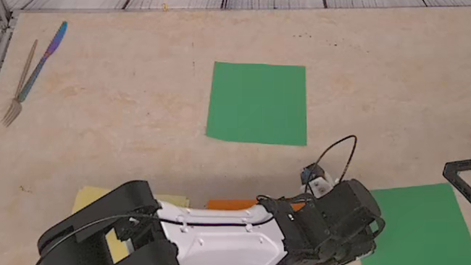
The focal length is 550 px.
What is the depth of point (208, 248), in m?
0.526
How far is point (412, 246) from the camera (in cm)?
88.8
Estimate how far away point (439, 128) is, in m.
1.034
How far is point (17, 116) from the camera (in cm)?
105.8
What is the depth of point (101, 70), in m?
1.132
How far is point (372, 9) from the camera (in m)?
1.256
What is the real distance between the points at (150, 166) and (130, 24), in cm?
36.8
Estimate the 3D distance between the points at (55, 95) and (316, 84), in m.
0.526
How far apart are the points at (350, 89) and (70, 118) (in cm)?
55.1
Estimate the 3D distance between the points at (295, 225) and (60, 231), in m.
0.279
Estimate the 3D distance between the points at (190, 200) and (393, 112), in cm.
42.6
